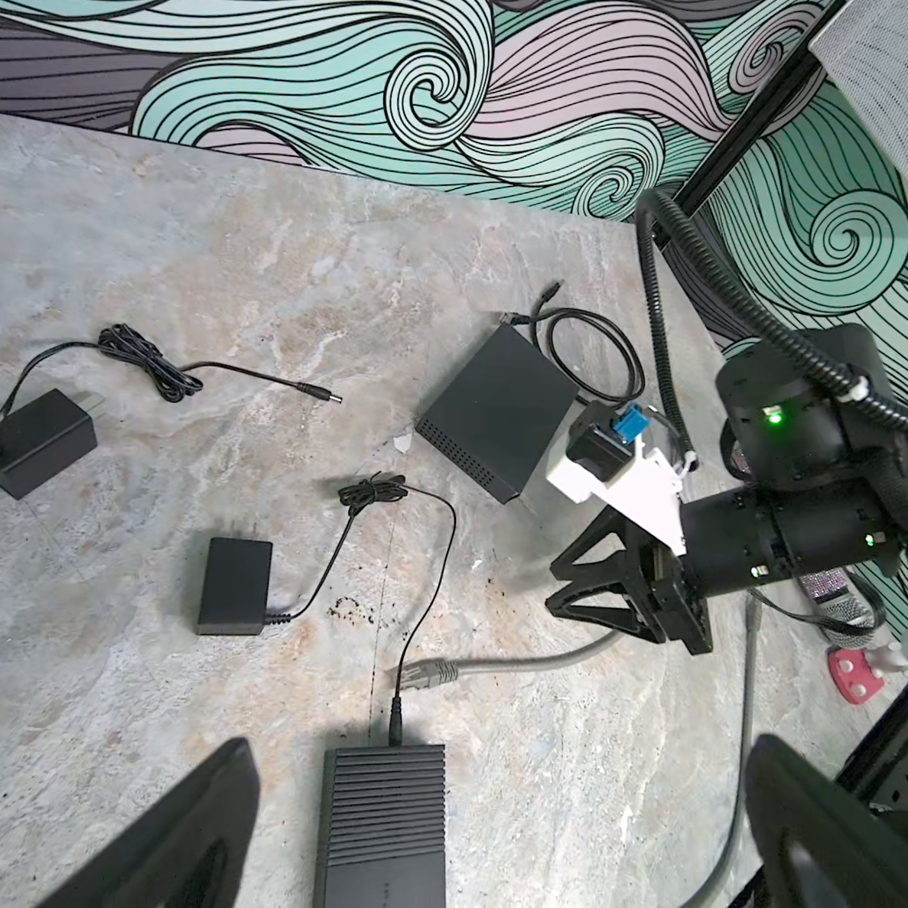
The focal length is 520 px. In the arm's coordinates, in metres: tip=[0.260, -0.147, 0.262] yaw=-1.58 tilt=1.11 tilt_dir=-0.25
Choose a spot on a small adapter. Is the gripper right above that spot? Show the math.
Small adapter: pixel (235, 581)
Spot straight below the gripper: (289, 808)
Gap right in the image ≈ -0.057 m
Gap up in the image ≈ 0.104 m
Image right, in the arm's axes = (cos(yaw), sin(yaw)) = (cos(-1.58), sin(-1.58)) = (-0.009, -1.000)
Image up, in the arm's axes = (-sin(yaw), cos(yaw)) = (1.000, -0.009)
Move = gap right · image right + gap up · image up = -0.057 · (-0.009, -1.000) + 0.104 · (1.000, -0.009) = (0.105, 0.056) m
New position = tip + move = (0.260, -0.147) + (0.105, 0.056) = (0.365, -0.091) m
Distance to move = √(0.105² + 0.056²) = 0.119 m
Lined up (within 0.02 m)? 0.119 ≥ 0.02, so no
